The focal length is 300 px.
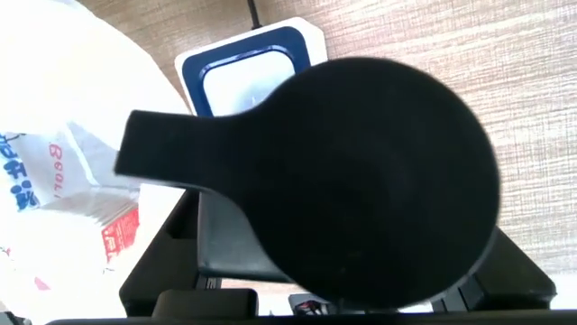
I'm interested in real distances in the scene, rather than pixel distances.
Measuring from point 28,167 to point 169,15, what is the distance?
240 mm

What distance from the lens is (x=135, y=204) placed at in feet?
0.961

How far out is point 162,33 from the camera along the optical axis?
0.833ft

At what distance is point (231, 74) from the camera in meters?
0.183

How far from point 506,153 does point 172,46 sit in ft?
0.938

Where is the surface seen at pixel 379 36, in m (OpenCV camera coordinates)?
(0.070, -0.092, 0.215)

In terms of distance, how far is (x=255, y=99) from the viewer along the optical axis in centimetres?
18.1

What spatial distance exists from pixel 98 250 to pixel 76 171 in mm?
114

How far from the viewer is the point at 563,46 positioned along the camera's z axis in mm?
192

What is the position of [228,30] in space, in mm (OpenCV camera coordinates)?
(-47, -108, 241)

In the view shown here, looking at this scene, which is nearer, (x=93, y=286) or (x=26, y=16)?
(x=26, y=16)

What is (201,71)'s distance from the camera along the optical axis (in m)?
0.188

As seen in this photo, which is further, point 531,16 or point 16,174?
point 16,174

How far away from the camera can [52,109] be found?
0.255 meters

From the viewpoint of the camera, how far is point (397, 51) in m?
0.215

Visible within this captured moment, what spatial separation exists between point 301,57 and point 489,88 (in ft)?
0.470

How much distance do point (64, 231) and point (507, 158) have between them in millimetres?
366

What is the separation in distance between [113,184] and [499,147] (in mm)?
359

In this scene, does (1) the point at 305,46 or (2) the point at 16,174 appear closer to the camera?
(1) the point at 305,46

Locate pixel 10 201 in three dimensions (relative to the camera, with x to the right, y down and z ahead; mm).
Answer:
(-291, 45, 305)

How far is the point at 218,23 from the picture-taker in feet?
0.791
